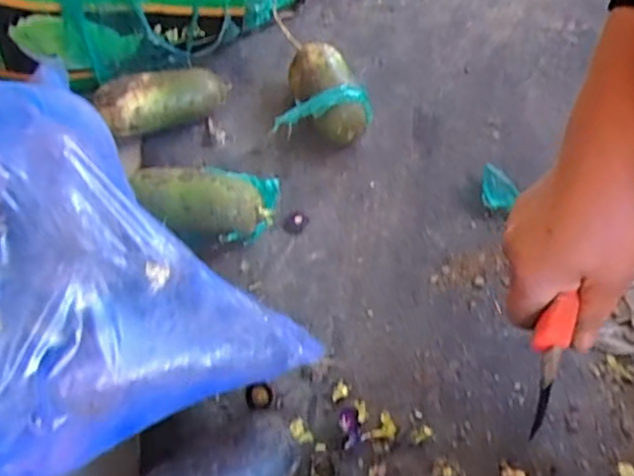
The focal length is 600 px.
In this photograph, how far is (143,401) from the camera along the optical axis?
1.313 ft

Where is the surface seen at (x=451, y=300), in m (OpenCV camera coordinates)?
(0.123, 0.057, 0.551)

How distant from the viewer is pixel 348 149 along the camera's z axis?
0.659 meters

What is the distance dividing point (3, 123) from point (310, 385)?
0.303 metres

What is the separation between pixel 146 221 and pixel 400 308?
0.250 meters

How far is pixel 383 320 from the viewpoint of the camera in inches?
21.18

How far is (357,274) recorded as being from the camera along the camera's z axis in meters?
0.569

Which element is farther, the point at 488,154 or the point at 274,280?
the point at 488,154

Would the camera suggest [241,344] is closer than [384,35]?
Yes

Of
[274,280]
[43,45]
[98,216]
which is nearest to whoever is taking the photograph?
[98,216]

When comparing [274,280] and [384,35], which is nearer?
[274,280]

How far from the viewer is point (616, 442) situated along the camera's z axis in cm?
46.8

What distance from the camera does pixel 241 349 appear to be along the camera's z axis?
0.410 metres

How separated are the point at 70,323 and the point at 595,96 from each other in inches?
13.24

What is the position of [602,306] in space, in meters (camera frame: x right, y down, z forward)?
(0.171, 0.041, 0.362)

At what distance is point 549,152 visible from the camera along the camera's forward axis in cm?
66.2

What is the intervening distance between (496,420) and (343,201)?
0.261 m

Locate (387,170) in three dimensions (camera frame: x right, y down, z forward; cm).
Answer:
(7.6, -7.3, 64.9)

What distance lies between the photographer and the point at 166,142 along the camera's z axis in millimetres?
668

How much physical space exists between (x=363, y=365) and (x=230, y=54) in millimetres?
393

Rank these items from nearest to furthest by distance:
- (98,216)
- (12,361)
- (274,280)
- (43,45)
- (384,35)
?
1. (12,361)
2. (98,216)
3. (274,280)
4. (43,45)
5. (384,35)

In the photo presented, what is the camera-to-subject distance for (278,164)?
2.143ft

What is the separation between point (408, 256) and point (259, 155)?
20.3cm
